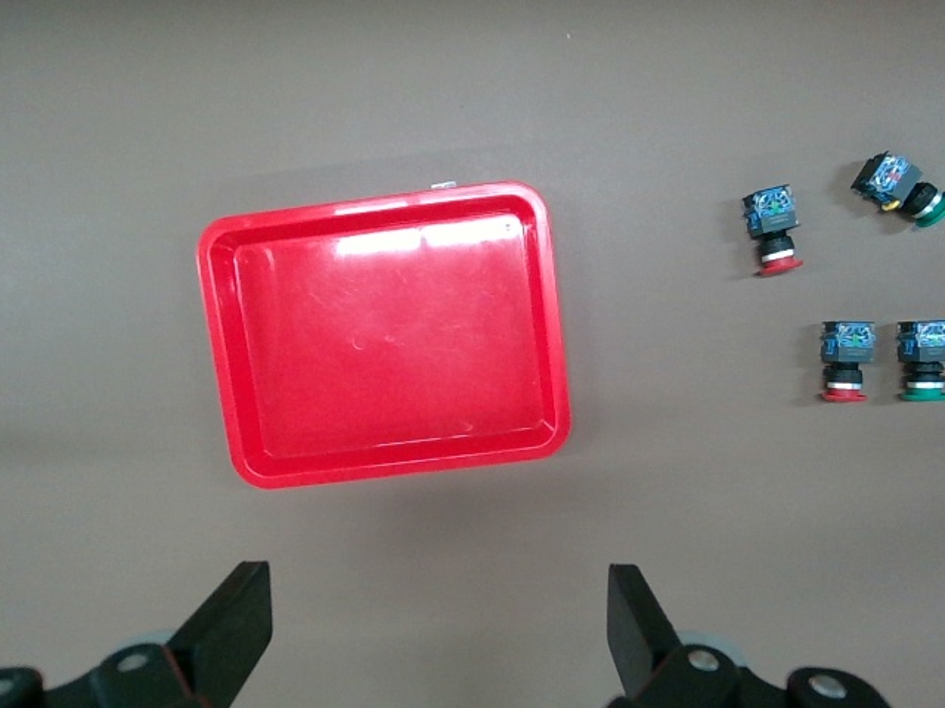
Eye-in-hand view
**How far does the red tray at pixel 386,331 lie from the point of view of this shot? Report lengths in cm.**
Somewhere near 57.2cm.

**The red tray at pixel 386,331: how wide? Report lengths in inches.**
About 13.0in, judging by the image.

